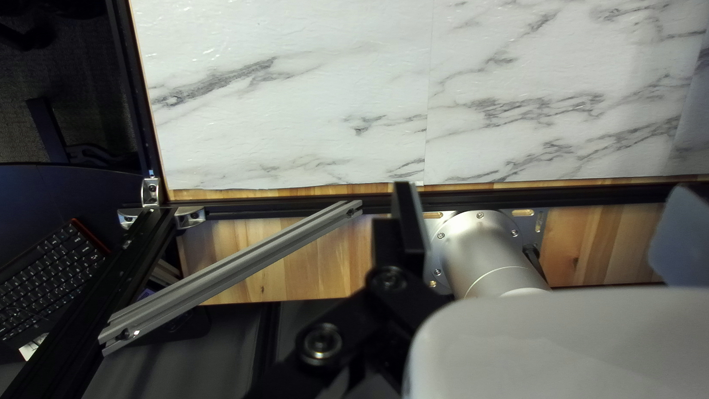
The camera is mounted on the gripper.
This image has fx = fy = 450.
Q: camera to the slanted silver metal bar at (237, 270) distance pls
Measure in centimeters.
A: 41.8
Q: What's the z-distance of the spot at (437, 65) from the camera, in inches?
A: 19.2
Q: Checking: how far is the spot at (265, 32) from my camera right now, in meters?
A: 0.460
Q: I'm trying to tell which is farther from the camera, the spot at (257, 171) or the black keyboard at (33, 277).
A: black keyboard at (33, 277)
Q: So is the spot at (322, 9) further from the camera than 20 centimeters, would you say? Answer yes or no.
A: Yes
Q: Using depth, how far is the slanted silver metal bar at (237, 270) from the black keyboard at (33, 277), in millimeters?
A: 566
